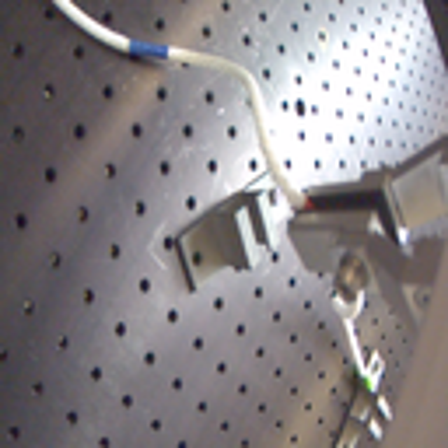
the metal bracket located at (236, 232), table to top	3 cm
